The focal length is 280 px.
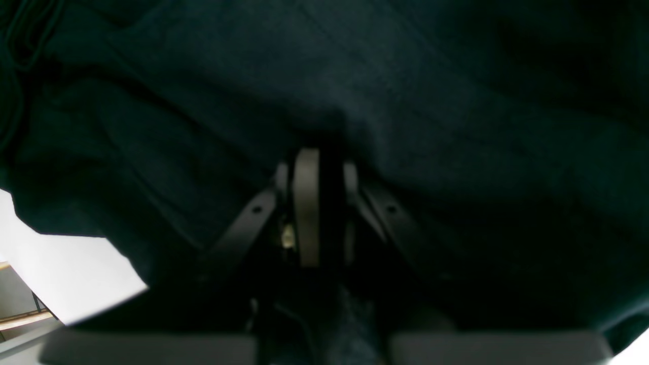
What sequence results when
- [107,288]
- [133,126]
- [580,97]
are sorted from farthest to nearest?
[107,288] > [133,126] > [580,97]

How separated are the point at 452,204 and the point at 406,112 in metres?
0.036

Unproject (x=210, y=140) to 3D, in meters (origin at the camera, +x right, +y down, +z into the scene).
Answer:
(-0.050, -0.018, 0.121)

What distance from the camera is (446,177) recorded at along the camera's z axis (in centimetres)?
9.7

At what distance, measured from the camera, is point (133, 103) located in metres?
0.126

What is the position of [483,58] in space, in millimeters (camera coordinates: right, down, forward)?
(53, -42, 92)

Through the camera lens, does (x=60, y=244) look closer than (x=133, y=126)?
No

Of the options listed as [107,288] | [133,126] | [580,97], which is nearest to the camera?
[580,97]

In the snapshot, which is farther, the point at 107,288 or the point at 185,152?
the point at 107,288

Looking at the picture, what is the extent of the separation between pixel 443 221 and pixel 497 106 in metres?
0.044

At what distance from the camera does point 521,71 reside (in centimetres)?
9.2

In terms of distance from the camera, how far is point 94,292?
205 mm

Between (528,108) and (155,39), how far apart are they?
146 millimetres

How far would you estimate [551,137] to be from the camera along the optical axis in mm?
92

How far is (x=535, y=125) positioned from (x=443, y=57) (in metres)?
0.039

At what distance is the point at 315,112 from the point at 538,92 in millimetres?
76

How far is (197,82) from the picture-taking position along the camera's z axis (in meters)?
0.114

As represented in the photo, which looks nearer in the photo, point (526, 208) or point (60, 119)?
point (526, 208)

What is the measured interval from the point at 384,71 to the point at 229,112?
0.063 metres

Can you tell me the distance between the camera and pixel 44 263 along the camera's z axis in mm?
218

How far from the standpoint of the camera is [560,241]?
9.4 centimetres

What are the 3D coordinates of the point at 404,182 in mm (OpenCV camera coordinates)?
(28, 0, 99)

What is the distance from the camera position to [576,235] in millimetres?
92
